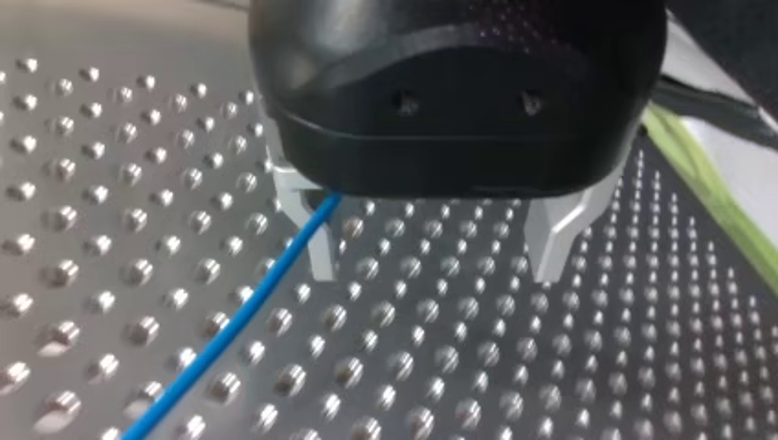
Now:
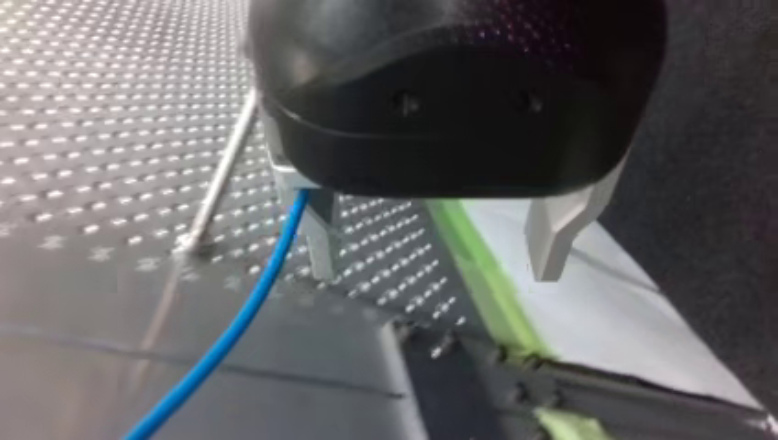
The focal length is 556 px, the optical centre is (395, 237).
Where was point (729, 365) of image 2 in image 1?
[729, 72]
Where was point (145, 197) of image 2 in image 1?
out of view
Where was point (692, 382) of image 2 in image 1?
[704, 80]
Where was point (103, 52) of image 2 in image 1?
out of view
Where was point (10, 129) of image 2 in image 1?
out of view
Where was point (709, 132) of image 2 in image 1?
out of view
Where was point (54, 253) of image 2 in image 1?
out of view
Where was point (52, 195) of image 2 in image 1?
out of view
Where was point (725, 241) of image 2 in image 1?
out of view
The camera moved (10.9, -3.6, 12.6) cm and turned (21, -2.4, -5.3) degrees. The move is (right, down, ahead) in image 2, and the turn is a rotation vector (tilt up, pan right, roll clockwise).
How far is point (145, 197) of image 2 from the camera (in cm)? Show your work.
Same point in image 1: out of view, so can't triangulate
Depth by eye: about 30.7 cm
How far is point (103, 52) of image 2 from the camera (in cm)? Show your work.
Same point in image 1: out of view, so can't triangulate
Depth by eye: about 42.2 cm
